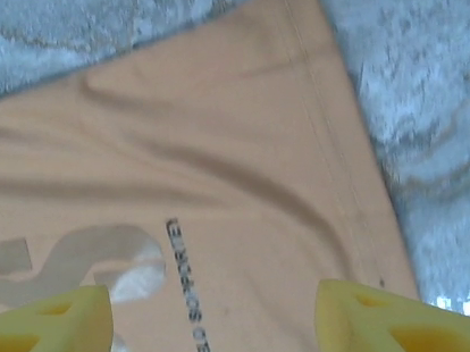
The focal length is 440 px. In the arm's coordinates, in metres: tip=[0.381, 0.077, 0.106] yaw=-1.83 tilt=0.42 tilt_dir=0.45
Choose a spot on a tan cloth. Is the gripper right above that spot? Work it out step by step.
Tan cloth: pixel (195, 174)
Spot straight below the gripper: (274, 195)
Offset right in the image ~ -0.032 m
Offset up in the image ~ 0.008 m
Image right, in the arm's axes = (cos(yaw), sin(yaw)) = (cos(-1.83), sin(-1.83)) = (-0.256, -0.967)
Image up, in the arm's axes = (-sin(yaw), cos(yaw)) = (0.967, -0.256)
Move = offset right * image right + offset up * image up = -0.032 * (-0.256, -0.967) + 0.008 * (0.967, -0.256) = (0.016, 0.029) m
Goal = tip + move = (0.381, 0.077) + (0.016, 0.029) = (0.397, 0.106) m
Length of the move = sqrt(0.016**2 + 0.029**2) = 0.033 m
Lined up (within 0.02 m)? 0.033 >= 0.02, so no
